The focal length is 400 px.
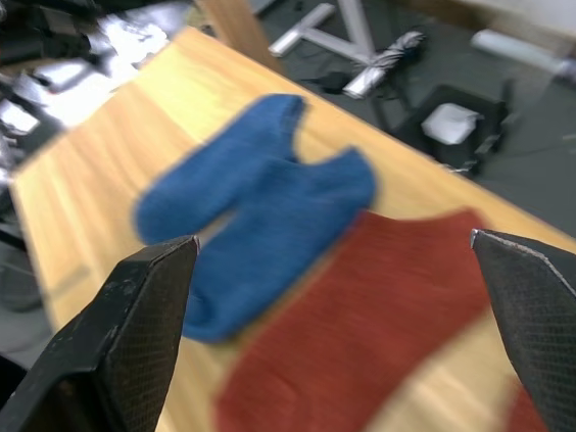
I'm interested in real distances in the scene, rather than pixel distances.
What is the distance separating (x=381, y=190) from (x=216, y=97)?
0.745 ft

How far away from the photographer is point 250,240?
0.949 feet

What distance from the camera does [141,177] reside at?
1.281 ft

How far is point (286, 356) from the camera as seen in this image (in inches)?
9.12

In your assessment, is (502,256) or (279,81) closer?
(502,256)

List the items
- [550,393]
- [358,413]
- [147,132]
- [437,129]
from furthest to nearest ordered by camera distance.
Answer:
1. [437,129]
2. [147,132]
3. [358,413]
4. [550,393]

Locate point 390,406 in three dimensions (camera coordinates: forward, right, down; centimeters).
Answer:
(20.4, 5.3, 9.8)

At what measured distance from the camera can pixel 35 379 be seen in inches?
2.30

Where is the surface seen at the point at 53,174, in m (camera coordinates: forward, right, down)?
(0.455, -0.267, -0.048)

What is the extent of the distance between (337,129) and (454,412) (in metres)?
0.211

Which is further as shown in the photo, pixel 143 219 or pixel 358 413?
pixel 143 219

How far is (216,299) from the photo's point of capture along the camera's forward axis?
266 mm

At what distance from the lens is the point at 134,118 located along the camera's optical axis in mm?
454

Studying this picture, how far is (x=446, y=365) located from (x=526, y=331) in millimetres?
141

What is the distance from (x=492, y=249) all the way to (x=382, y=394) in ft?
0.465

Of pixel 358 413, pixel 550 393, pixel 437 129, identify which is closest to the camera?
pixel 550 393

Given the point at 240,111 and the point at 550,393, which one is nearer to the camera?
the point at 550,393

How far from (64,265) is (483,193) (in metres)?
0.348

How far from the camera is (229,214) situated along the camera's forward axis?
316 millimetres

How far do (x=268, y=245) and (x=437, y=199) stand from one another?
4.63 inches

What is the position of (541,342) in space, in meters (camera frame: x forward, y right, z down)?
(0.074, 0.049, 0.024)

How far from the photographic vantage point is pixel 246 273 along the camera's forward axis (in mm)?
273

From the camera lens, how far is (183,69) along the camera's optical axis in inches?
18.55
